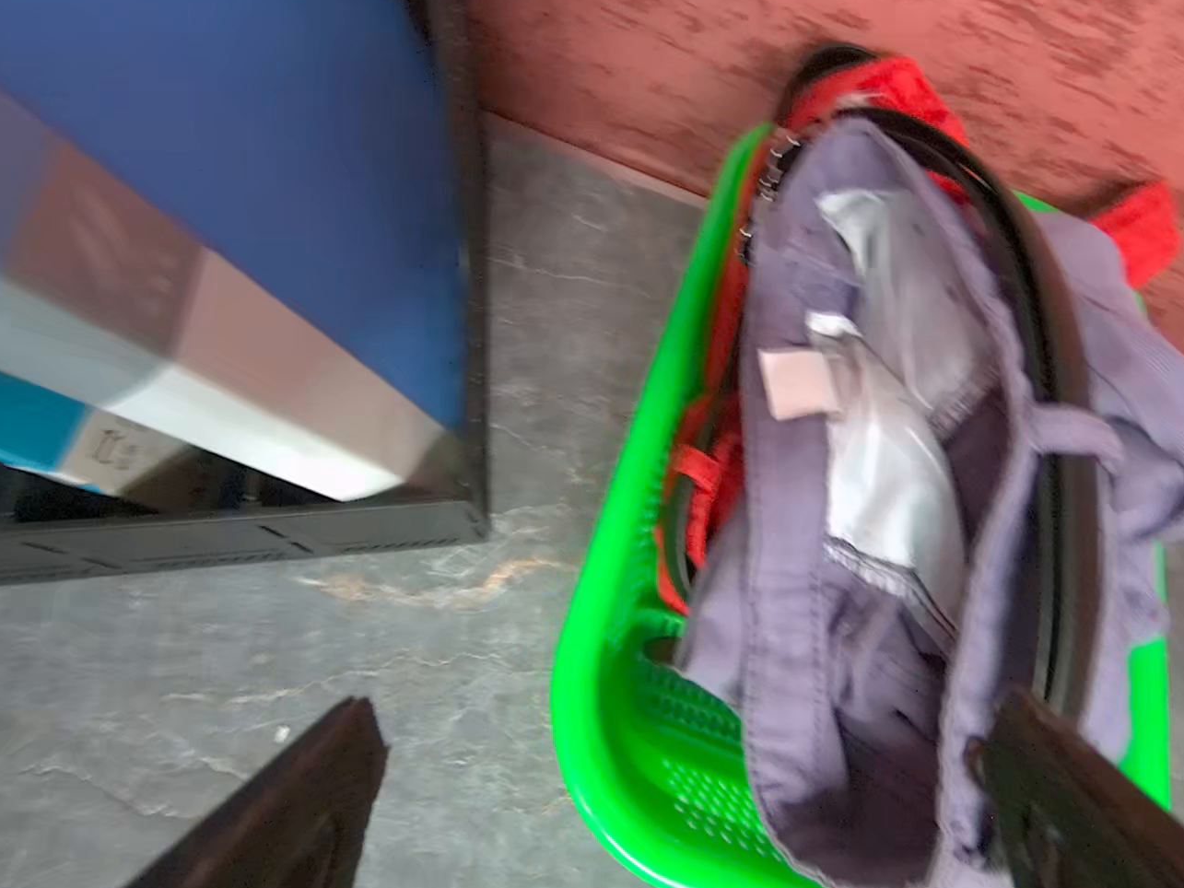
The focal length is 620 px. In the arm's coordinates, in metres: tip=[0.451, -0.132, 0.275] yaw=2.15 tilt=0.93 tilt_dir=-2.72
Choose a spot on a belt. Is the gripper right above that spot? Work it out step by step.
Belt: at (1056, 390)
Spot straight below the gripper: (596, 705)
Error right in the picture ≈ 0.136 m
Error up in the picture ≈ 0.088 m
Picture right, in the arm's axes = (cos(yaw), sin(yaw)) = (cos(2.15), sin(2.15)) = (-0.547, 0.837)
Picture up, in the arm's axes = (-sin(yaw), cos(yaw)) = (-0.837, -0.547)
Move = error right × picture right + error up × picture up = 0.136 × (-0.547, 0.837) + 0.088 × (-0.837, -0.547) = (-0.148, 0.066) m
Goal = tip + move = (0.451, -0.132) + (-0.148, 0.066) = (0.303, -0.066) m
Length of the move = √((-0.148)² + 0.066²) = 0.162 m
Lined up (within 0.02 m)? 0.162 ≥ 0.02, so no
